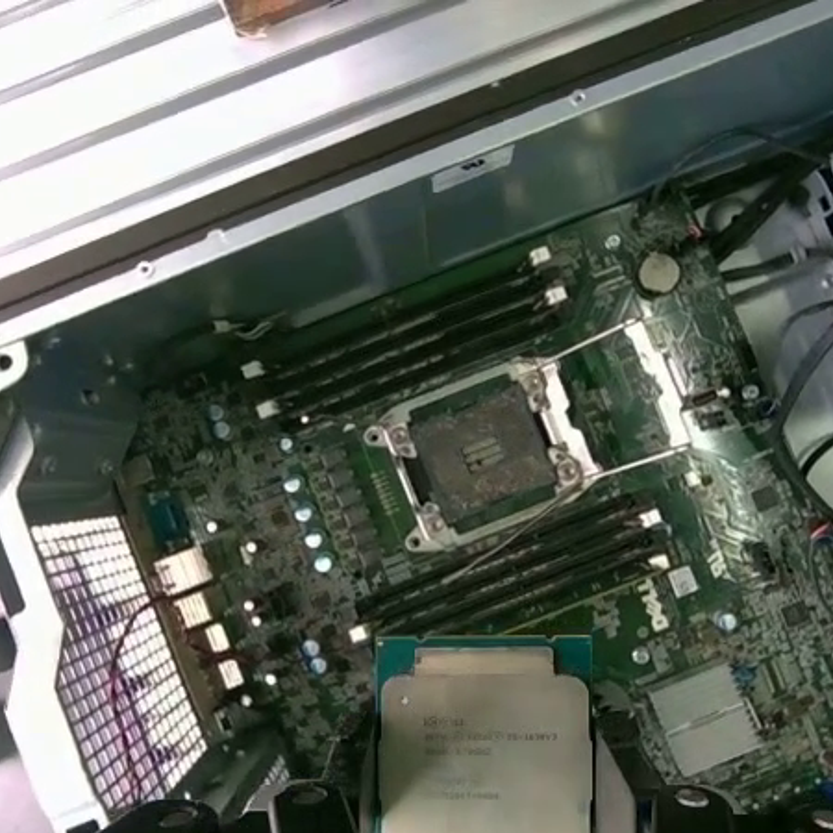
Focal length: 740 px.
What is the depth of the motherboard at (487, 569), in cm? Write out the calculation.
True size: about 29.6 cm
Edges: (197, 660), (780, 478)
Size in the image = sqrt((780 - 197)^2 + (660 - 478)^2) = 611 px
Distance = focal length * true size / size in the image = 740 * 29.6 / 611 = 35.8 cm
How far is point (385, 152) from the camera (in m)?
0.215
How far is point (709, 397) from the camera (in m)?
0.348
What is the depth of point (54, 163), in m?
0.389
